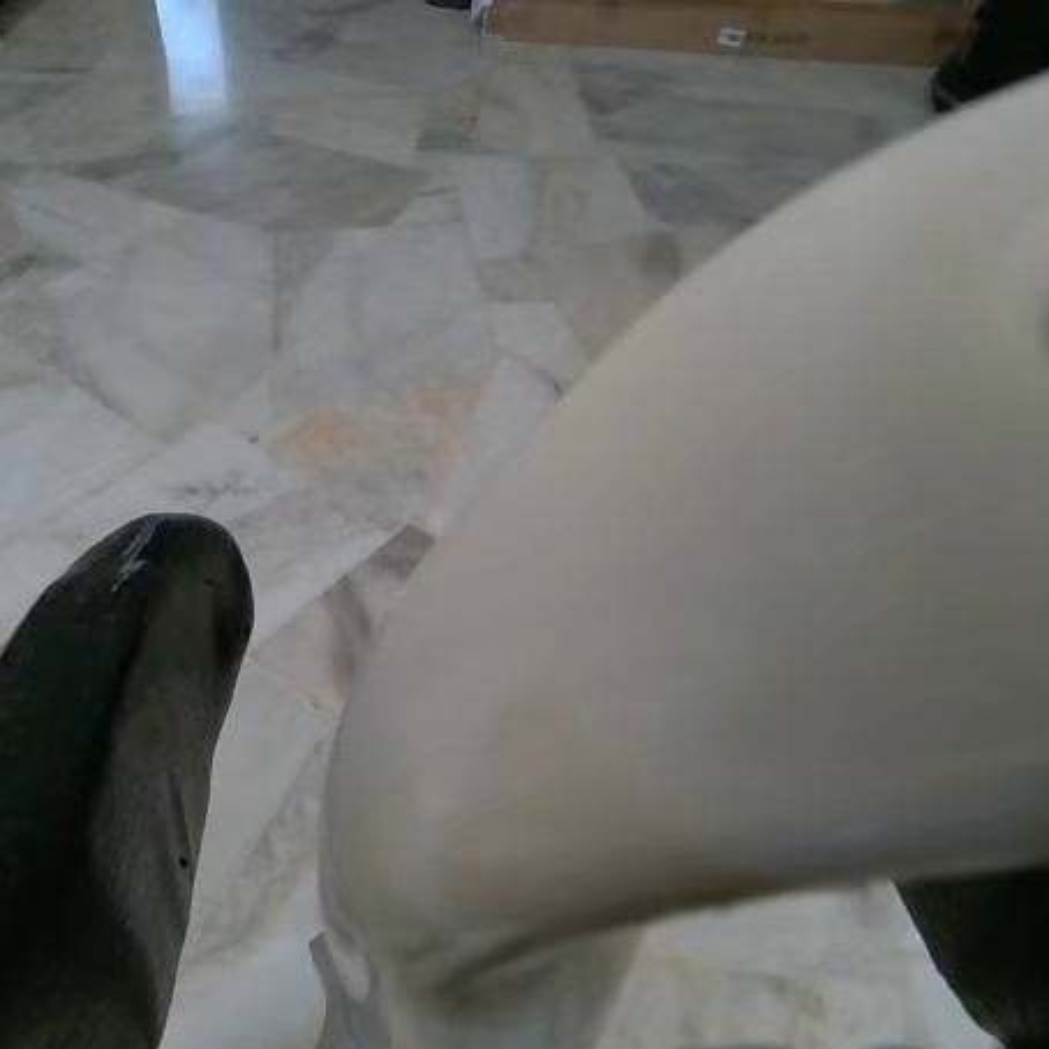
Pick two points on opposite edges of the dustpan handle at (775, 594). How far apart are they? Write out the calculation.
Real size ≈ 3.9 cm
Endpoints: (663, 299), (882, 876)
Size in pixels = √((882 − 663)² + (876 − 299)²) = 617 px
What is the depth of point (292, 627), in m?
0.933
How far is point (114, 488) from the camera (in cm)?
106.2
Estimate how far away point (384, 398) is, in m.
1.174
